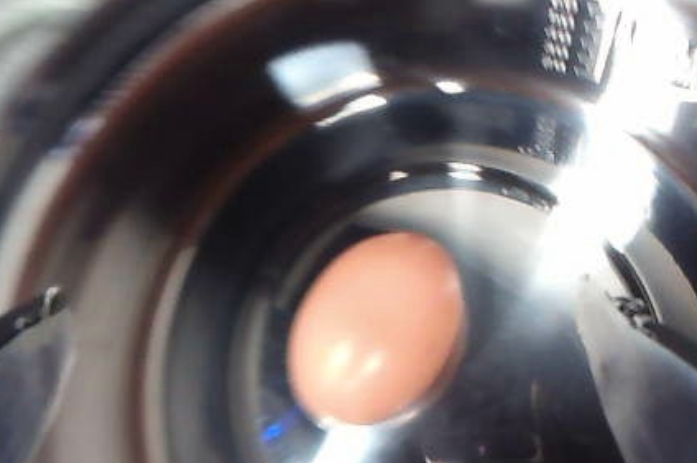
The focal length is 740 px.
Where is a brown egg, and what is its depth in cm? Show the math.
Pixel: (377, 329)
Edges: (376, 237), (376, 421)
Span in pixels = 421 - 237 = 184 px
Actual span ≈ 5.0 cm
Depth = focal length · actual span / span in pixels = 740 · 5.0 / 184 = 20.1 cm
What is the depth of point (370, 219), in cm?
25.1
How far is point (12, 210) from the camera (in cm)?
18.2
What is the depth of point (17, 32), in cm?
21.8
